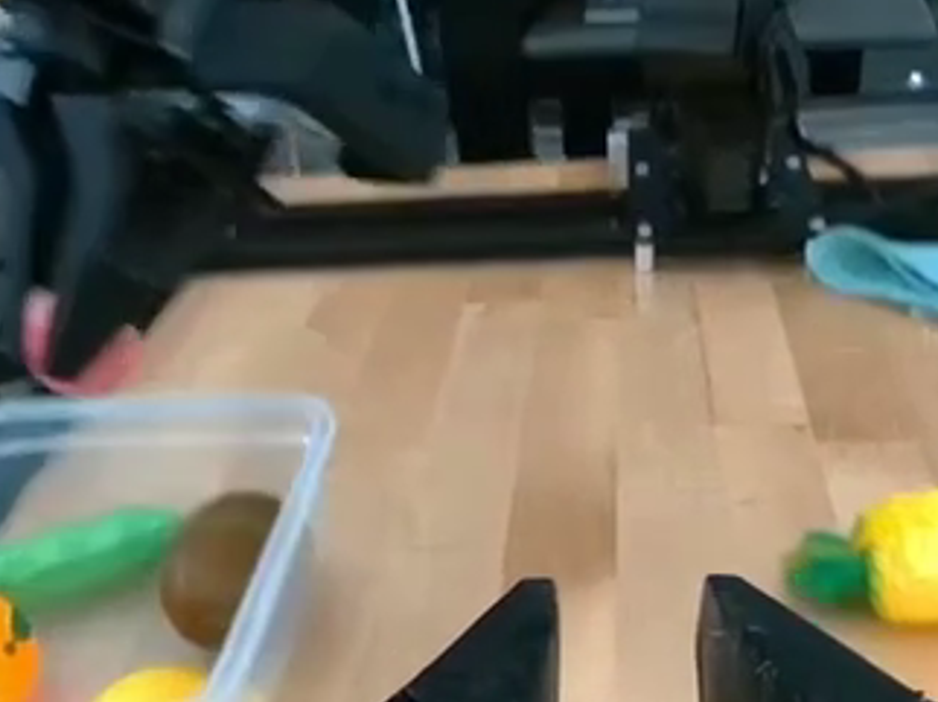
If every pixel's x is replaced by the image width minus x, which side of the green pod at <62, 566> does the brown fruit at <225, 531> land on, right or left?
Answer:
left
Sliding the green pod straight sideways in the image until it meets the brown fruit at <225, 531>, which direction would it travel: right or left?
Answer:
right
